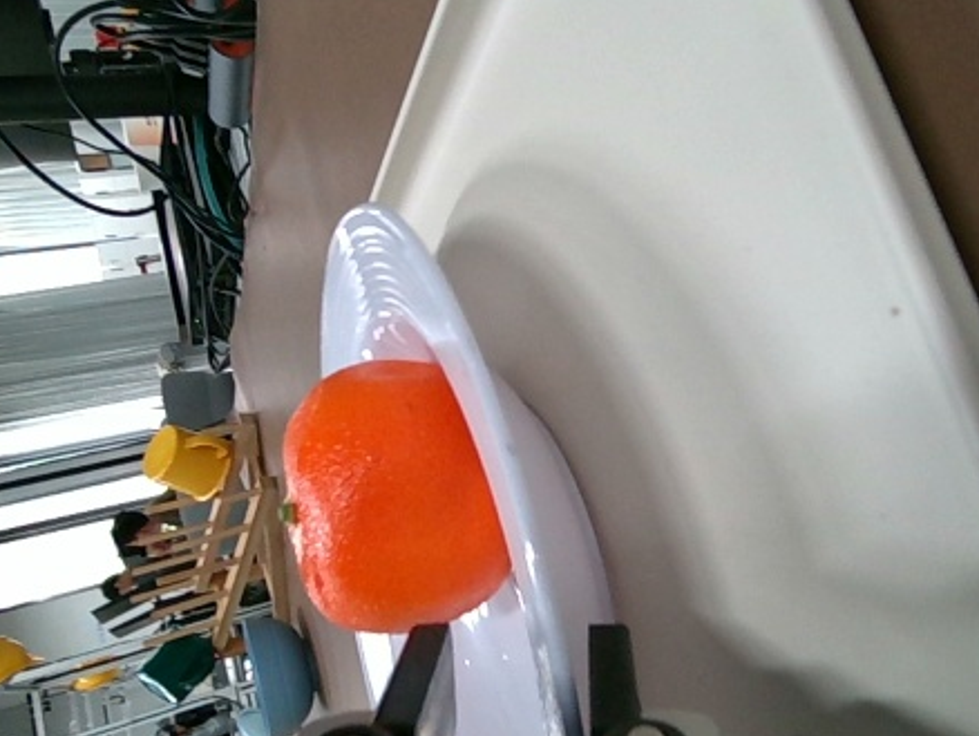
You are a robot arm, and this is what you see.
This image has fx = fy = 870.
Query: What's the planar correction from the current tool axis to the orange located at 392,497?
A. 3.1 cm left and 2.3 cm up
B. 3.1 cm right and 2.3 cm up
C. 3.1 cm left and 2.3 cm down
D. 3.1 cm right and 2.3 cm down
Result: A.
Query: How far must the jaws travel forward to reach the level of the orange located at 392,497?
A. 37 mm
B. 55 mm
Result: A.
